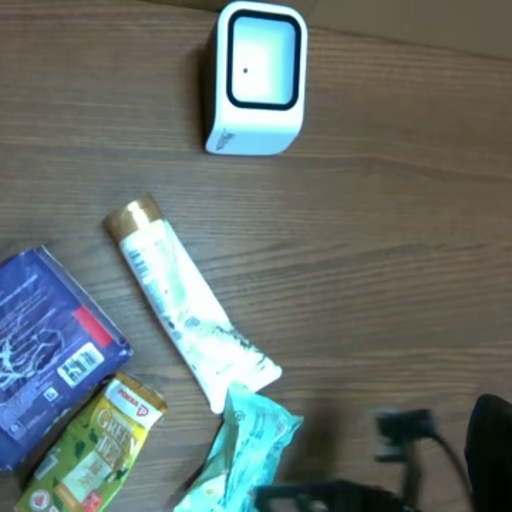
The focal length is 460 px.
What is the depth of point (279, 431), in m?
0.428
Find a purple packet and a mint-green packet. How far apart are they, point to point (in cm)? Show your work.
Purple packet: pixel (20, 343), depth ≈ 34.9 cm
Mint-green packet: pixel (260, 425), depth ≈ 42.0 cm
Difference across the image ≈ 20.8 cm
Depth difference = 42.0 - 34.9 = 7.1 cm
Distance = sqrt(difference across the image^2 + depth difference^2) = sqrt(20.8^2 + 7.1^2) = 22.0 cm
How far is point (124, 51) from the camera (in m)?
0.469
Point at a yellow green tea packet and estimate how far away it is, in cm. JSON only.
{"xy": [83, 470], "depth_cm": 36.2}
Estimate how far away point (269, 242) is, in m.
0.484
